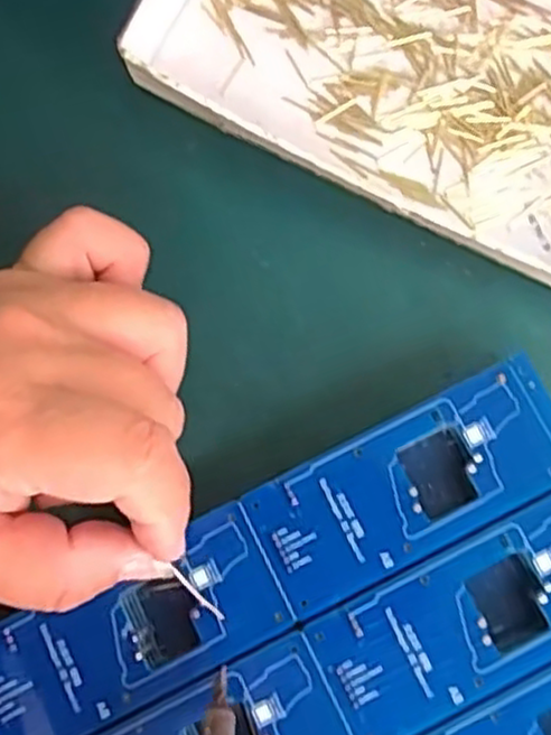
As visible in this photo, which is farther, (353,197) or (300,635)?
(353,197)

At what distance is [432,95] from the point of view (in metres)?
0.271

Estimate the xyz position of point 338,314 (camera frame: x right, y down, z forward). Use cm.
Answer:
(2.2, -1.8, 26.6)

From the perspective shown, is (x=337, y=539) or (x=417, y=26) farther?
(x=417, y=26)

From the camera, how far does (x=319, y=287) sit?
0.267 meters

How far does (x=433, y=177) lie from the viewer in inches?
10.50

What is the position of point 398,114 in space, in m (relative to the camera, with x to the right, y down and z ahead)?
(0.043, -0.087, 0.272)

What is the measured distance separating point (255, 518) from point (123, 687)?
61mm

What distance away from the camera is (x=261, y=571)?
9.34 inches

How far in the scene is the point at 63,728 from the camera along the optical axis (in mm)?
235

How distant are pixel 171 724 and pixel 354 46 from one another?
22.7 centimetres

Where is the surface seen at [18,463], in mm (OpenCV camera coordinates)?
(-56, 21, 181)

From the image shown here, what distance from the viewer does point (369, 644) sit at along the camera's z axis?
0.757 feet

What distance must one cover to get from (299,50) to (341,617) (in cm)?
19.0

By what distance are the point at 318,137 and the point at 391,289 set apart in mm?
59

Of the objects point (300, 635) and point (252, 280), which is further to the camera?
point (252, 280)

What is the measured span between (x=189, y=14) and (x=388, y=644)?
8.70 inches

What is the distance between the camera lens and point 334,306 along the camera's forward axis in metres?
0.266

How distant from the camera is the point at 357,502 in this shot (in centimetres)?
23.8

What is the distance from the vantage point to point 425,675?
8.98 inches

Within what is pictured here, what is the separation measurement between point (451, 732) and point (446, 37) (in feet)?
0.735
